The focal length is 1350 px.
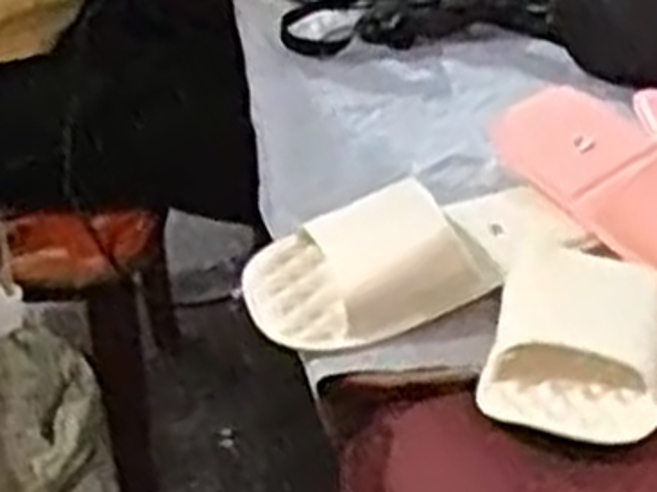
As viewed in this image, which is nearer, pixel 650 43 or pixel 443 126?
pixel 443 126

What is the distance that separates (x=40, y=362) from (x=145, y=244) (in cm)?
42.4

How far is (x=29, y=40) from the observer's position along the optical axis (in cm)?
125.0

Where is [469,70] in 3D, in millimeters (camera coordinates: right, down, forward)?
(110, -136, 1046)

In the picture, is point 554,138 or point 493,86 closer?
point 554,138

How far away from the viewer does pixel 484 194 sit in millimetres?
902

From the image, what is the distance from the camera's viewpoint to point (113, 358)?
52.84 inches

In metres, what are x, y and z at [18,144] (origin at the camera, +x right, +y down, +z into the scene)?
(-0.300, -0.100, 1.355)

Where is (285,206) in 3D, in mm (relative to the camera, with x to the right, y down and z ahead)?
(-28, -26, 886)

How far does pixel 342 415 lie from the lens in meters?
0.778

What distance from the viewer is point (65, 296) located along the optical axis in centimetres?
127.4

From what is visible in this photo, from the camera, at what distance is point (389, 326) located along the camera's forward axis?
772 mm

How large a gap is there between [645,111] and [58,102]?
0.584 meters

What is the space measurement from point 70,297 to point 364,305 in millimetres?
562

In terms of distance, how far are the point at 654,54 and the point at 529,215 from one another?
321mm

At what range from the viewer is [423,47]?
1.058 metres

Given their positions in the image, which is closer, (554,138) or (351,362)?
(351,362)

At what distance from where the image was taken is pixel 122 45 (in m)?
1.275

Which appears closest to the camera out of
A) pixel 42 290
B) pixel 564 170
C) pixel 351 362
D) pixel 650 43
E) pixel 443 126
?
pixel 351 362

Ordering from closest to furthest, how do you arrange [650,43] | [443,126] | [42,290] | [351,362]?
1. [351,362]
2. [443,126]
3. [650,43]
4. [42,290]

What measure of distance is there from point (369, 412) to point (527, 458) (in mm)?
109

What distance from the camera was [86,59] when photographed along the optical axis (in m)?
1.276

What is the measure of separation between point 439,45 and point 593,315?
1.221ft
